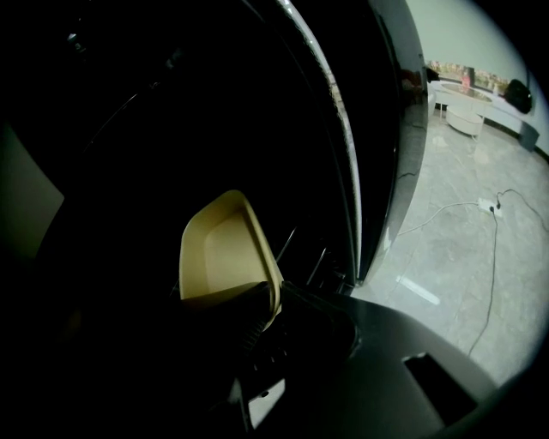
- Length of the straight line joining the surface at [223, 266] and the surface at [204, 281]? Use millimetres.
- 39 millimetres
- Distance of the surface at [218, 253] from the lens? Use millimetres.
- 157 millimetres
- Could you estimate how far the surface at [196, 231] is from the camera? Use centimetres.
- 16.4 centimetres
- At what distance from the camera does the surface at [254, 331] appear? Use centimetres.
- 7.5 centimetres
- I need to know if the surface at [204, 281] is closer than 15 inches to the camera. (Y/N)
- Y
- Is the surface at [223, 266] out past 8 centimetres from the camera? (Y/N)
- Y
